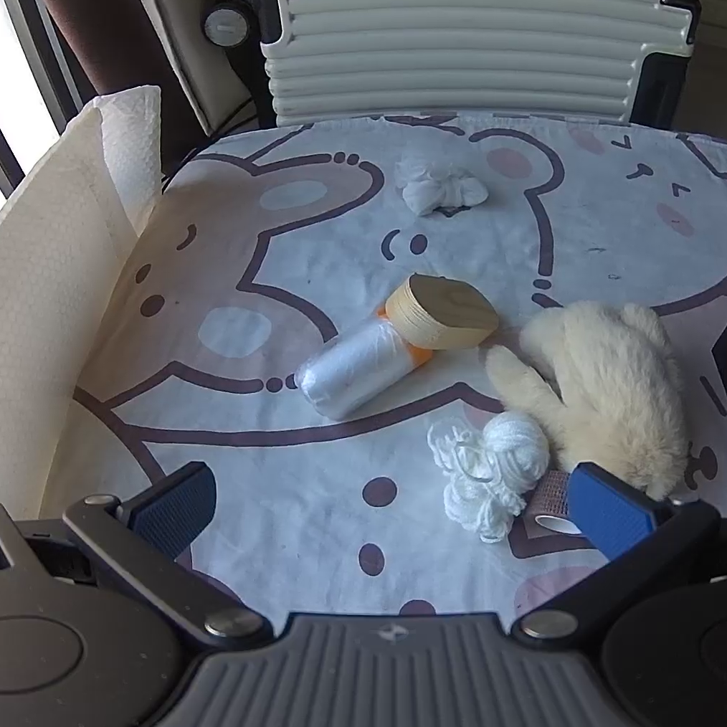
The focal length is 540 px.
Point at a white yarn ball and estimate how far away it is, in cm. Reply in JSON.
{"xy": [497, 465], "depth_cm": 28.4}
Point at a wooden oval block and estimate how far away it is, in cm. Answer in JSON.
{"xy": [447, 315], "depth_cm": 33.1}
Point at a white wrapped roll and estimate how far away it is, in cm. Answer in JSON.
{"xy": [354, 368], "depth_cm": 33.9}
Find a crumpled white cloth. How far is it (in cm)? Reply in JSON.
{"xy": [440, 186], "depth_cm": 45.2}
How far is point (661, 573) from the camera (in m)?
0.071
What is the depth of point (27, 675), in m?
0.043
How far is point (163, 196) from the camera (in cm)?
54.1
